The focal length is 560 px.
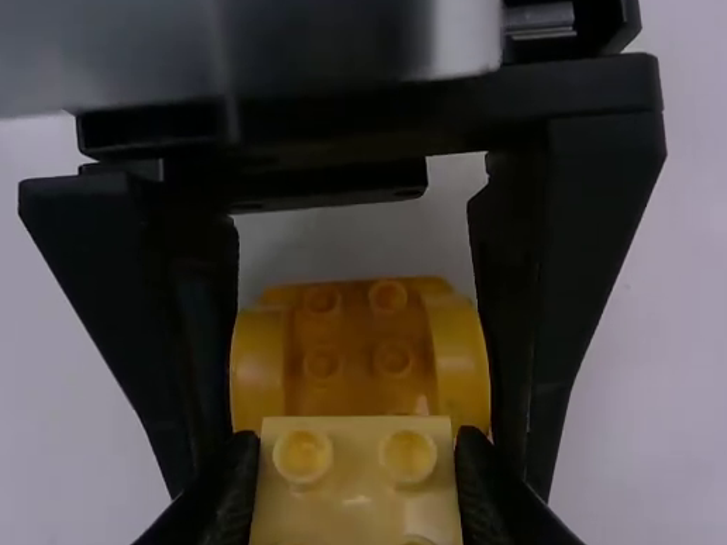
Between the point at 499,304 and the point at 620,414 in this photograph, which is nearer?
the point at 499,304

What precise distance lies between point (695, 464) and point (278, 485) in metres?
0.108

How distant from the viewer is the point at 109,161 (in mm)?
89

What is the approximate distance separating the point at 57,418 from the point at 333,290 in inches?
3.26

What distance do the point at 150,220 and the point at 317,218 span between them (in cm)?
8.9

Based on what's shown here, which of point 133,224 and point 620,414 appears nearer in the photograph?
point 133,224

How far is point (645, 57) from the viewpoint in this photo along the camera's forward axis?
0.268 feet

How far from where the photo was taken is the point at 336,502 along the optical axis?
0.287 ft

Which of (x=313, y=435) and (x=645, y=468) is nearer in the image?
(x=313, y=435)

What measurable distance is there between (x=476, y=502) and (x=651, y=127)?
5.9cm

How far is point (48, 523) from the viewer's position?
0.130 m

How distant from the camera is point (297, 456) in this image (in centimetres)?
9.0

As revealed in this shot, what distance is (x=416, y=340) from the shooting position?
118 millimetres

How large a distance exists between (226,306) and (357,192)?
0.130 ft

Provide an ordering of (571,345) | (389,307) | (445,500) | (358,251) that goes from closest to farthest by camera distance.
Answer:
(445,500) < (571,345) < (389,307) < (358,251)

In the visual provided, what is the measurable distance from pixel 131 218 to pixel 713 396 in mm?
144

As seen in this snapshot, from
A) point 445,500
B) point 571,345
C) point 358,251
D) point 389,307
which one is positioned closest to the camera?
point 445,500

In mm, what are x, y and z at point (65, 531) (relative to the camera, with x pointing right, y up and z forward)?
(-70, -61, 129)

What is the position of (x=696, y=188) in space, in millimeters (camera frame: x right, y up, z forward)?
(108, 27, 178)

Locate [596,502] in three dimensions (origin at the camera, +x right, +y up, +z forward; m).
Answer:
(0.055, -0.054, 0.130)

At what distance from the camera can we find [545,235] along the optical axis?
8.9 centimetres

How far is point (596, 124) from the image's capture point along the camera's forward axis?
83 millimetres

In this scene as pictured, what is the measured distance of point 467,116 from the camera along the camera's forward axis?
0.085 metres
